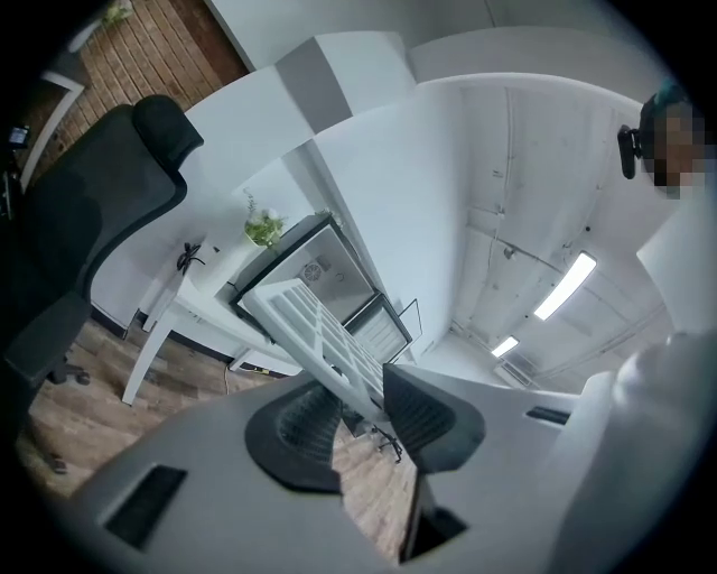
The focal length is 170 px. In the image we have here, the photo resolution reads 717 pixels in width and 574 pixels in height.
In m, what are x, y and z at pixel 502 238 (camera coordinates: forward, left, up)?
(1.711, -1.802, 0.580)

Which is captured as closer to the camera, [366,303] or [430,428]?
[430,428]

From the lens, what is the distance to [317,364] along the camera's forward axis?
0.08 metres

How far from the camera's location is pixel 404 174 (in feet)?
3.48

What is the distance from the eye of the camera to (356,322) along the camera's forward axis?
71.2 cm

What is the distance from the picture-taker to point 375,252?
129.2 centimetres

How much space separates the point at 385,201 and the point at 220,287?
3.521 ft

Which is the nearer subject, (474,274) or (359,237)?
(359,237)

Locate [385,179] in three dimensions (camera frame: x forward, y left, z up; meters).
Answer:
(1.001, -0.177, 0.687)

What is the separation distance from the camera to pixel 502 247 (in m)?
1.75

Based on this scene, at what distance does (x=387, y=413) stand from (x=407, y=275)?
5.566ft

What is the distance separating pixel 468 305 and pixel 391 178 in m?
3.24

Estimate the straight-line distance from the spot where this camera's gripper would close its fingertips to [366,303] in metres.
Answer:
0.63

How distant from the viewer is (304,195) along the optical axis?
2.911 ft

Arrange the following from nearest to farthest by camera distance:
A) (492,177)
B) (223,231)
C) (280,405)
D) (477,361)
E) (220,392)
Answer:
1. (280,405)
2. (223,231)
3. (220,392)
4. (492,177)
5. (477,361)

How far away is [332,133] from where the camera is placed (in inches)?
26.44

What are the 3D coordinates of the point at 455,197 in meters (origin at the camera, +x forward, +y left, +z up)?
(1.565, -1.040, 0.935)

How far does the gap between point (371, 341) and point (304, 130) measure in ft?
3.39

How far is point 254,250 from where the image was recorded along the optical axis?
476mm

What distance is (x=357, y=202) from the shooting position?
3.207ft

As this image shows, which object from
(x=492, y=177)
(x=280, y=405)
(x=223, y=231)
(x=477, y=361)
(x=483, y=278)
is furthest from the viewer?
(x=477, y=361)

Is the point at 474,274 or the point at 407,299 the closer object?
the point at 407,299

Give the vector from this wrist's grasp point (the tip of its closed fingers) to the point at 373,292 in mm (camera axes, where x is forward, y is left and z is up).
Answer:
(644, -57, 19)

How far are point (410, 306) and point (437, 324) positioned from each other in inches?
79.02

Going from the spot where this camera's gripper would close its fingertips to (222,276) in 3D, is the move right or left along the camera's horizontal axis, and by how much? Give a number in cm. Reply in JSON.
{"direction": "left", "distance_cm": 42.4}

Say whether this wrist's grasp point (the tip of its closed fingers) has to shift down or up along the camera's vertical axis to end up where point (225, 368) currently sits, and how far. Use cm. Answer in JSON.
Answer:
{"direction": "down", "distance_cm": 60.2}

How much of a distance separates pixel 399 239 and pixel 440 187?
0.66 metres
